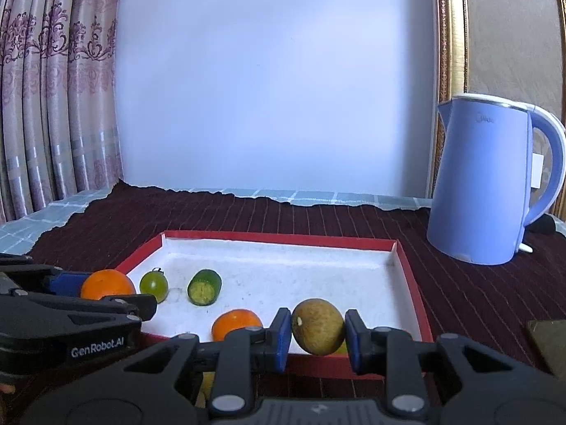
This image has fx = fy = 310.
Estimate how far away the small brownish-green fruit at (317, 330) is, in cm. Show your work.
Real size ≈ 2.6 cm
Endpoints: (315, 298), (320, 356)
Size in pixels = sqrt((320 - 315)^2 + (356 - 298)^2) = 58 px
Depth = focal length * real size / size in pixels = 310 * 2.6 / 58 = 13.9 cm
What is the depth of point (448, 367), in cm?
7.2
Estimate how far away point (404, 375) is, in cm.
6.7
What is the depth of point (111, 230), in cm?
48.3
